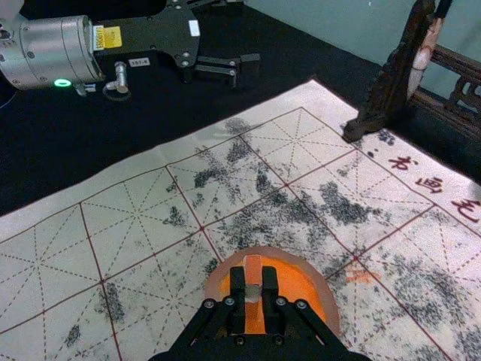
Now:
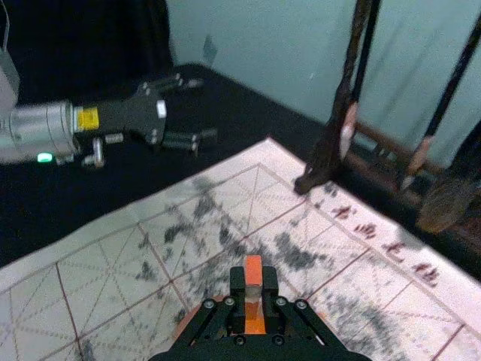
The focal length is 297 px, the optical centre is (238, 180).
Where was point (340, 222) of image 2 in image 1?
[399, 173]
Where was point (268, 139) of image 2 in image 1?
[313, 80]
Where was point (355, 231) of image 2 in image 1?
[417, 184]
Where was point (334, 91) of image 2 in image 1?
[397, 21]
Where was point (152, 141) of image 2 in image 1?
[184, 64]
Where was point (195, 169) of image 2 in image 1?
[229, 111]
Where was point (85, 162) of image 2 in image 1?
[106, 87]
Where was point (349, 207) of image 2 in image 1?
[409, 158]
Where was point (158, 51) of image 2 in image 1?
out of view
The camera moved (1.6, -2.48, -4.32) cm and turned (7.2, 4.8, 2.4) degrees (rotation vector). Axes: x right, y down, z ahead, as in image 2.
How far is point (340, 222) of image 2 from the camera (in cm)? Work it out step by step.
In image 1: (399, 173)
Lens distortion: small
Corrected for the turn = (399, 173) rotated by (-7.2, -4.8, -2.4) degrees = (369, 204)
Shift in x = 369 − 340 = 29 px
Pixels from centre = 369 − 238 = 131 px
Depth = (focal length × move right − pixels from centre × move ahead) / shift = (297 × 1.6 − 131 × (-4.32)) / 29 = (475.2 − (-565.92)) / 29 = 1041.12 / 29 = 35.9 cm
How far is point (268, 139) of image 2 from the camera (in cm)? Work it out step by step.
In image 1: (313, 80)
Lens distortion: small
Corrected for the turn = (313, 80) rotated by (-7.2, -4.8, -2.4) degrees = (282, 119)
Shift in y = 119 − 139 = -20 px
Pixels from centre = 119 − 180 = -61 px
Depth = (focal length × move down − pixels from centre × move ahead) / shift = (297 × (-2.48) − (-61) × (-4.32)) / (-20) = (-736.56 − 263.52) / (-20) = -1000.08 / (-20) = 50.0 cm
